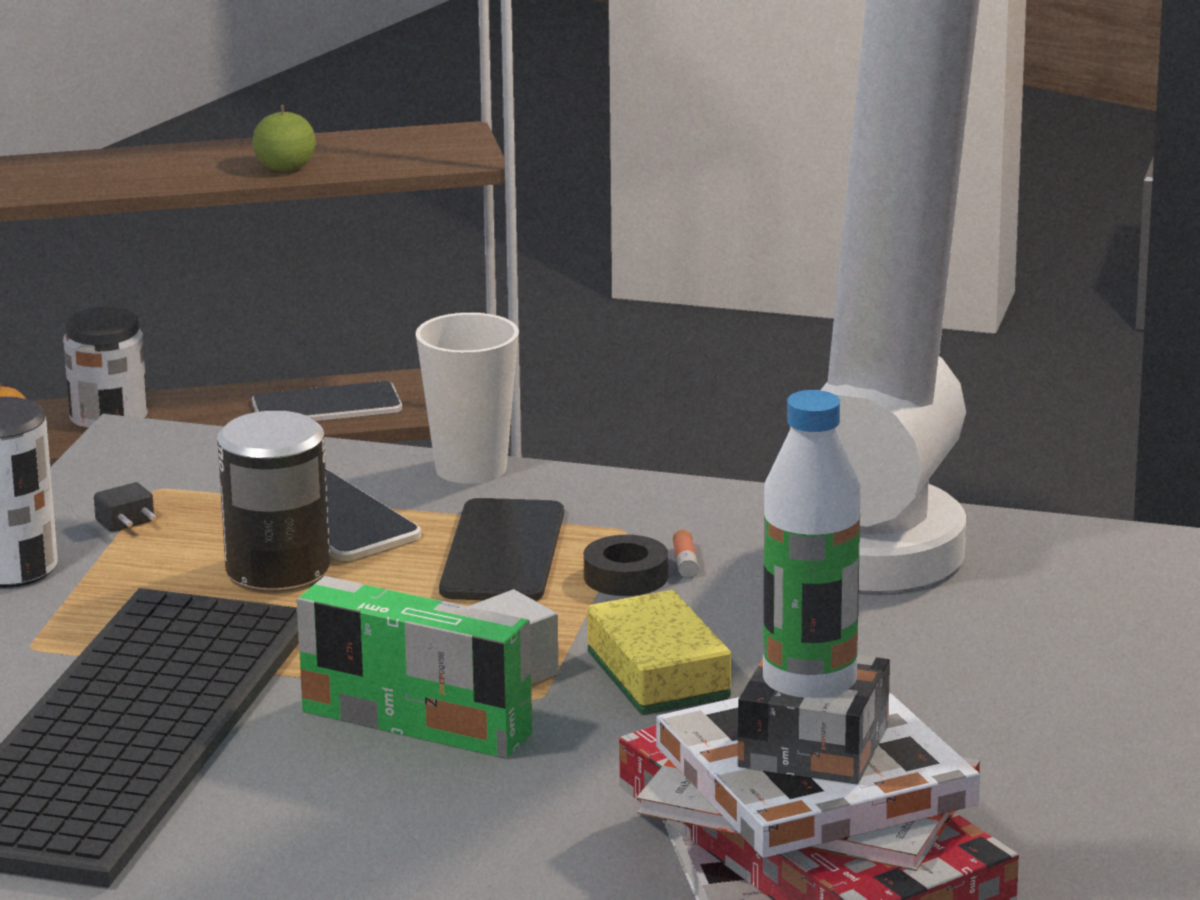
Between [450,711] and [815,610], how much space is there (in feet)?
1.10

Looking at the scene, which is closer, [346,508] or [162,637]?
[162,637]

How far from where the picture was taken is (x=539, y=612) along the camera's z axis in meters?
2.40

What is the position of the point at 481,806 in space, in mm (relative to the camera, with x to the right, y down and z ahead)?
(-74, 223, 2266)

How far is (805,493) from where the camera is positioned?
205.5cm

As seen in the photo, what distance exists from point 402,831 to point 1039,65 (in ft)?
12.85

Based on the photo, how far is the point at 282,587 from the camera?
2.54 m

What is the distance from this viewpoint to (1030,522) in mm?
2630

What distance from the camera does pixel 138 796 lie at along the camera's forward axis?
2.25m

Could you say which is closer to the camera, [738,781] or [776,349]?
[738,781]

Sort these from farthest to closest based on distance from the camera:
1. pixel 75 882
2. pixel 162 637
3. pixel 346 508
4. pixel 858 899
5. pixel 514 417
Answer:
pixel 514 417, pixel 346 508, pixel 162 637, pixel 75 882, pixel 858 899

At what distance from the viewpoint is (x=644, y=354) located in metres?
4.97

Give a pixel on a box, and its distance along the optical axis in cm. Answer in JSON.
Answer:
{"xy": [815, 726], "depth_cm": 209.8}

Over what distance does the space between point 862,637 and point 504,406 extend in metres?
0.37

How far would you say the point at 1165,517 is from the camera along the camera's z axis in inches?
143.29

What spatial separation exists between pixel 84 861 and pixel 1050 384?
112.28 inches

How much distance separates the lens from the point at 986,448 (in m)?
4.68

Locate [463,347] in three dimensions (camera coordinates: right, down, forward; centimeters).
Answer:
(-10.2, -7.7, 271.9)
